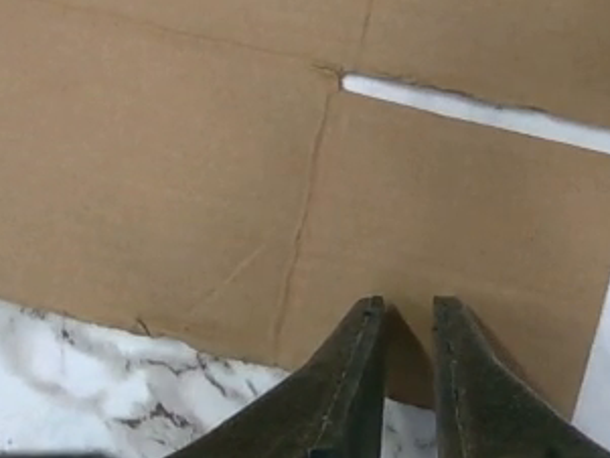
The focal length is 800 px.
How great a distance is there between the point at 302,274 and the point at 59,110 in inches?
2.36

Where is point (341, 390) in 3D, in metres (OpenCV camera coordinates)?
(0.005, 0.020, 0.099)

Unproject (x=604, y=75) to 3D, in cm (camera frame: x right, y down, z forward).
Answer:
(5.4, -2.8, 13.8)

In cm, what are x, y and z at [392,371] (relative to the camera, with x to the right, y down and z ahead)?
(1.7, 2.8, 15.4)

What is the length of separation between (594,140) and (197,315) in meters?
0.085

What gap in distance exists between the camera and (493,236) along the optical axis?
5.76 inches

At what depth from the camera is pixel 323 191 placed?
6.12 inches

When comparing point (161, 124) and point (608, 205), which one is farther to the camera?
point (161, 124)

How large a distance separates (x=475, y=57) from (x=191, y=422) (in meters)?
0.093

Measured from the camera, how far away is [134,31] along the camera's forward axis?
0.537 feet

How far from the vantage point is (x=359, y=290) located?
0.509ft

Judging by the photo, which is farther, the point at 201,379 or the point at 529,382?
the point at 201,379

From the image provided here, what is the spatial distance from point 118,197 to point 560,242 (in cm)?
8.8

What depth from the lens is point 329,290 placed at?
0.515 feet

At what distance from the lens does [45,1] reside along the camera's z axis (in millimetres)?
169

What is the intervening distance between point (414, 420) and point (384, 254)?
33mm

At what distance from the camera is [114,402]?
0.174 meters

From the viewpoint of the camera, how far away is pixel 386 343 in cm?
14.2

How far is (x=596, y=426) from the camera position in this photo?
0.145 metres

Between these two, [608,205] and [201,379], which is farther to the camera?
[201,379]
